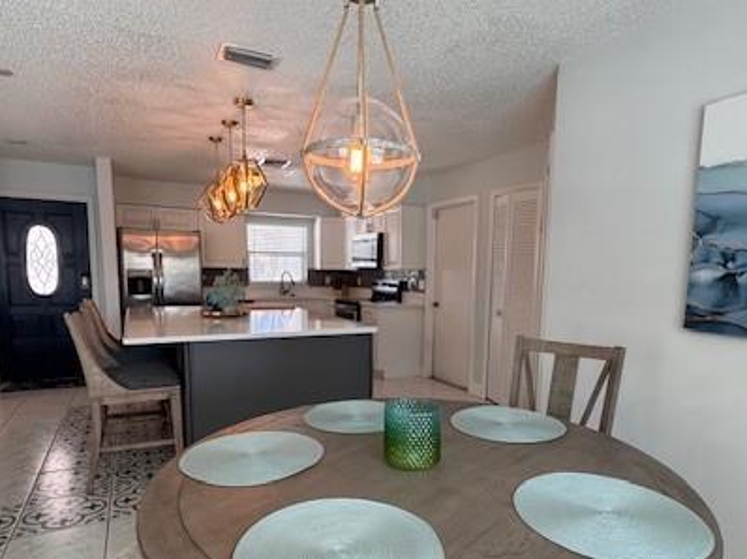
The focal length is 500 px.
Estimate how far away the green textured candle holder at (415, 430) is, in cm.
120.9
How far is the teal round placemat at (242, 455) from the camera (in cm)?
124.7
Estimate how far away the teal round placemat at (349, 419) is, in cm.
156.9
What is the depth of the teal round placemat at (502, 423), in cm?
154.3
